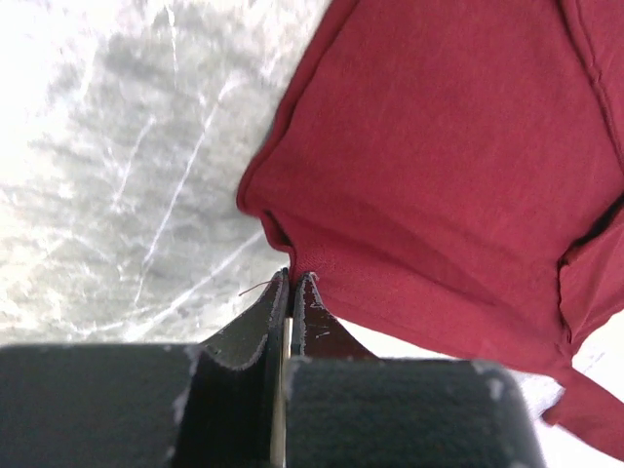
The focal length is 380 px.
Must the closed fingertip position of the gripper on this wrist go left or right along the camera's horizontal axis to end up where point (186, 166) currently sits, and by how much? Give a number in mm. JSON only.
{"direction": "left", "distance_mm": 49}

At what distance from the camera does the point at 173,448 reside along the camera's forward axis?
0.03 meters

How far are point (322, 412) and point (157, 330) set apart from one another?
0.20m

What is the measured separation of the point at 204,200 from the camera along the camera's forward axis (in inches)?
7.16

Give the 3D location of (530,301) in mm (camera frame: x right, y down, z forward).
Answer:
(228, 68, 392)

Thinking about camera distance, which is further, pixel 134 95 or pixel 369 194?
pixel 369 194

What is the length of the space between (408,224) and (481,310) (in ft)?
0.50

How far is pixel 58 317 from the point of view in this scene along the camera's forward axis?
18.1 cm

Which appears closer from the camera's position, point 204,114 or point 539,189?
point 204,114

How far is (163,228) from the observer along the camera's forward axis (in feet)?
0.59

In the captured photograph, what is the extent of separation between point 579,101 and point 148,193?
284 mm

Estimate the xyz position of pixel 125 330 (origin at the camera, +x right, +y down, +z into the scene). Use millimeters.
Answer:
(-98, 50, 201)

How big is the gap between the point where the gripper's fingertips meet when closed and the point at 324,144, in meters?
0.08

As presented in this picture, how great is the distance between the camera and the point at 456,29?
0.19 metres

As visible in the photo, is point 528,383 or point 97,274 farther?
point 528,383

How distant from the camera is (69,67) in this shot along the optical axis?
0.436ft

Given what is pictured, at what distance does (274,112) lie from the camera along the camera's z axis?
174 millimetres

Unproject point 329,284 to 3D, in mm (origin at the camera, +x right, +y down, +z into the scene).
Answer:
(11, 29, 235)

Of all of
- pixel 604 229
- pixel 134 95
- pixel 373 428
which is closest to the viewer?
pixel 373 428

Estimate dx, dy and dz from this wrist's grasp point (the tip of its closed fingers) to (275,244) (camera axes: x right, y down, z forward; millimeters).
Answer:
(-13, -14, 52)

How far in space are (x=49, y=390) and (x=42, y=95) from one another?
141 mm

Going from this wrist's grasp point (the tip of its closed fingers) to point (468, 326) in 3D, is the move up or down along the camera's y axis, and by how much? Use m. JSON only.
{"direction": "down", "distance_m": 0.063}

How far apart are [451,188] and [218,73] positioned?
166mm

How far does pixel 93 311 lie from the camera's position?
0.19 metres

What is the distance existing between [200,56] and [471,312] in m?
0.30

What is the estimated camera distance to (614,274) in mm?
462

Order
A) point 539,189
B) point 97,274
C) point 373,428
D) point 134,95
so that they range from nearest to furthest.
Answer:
point 373,428
point 134,95
point 97,274
point 539,189
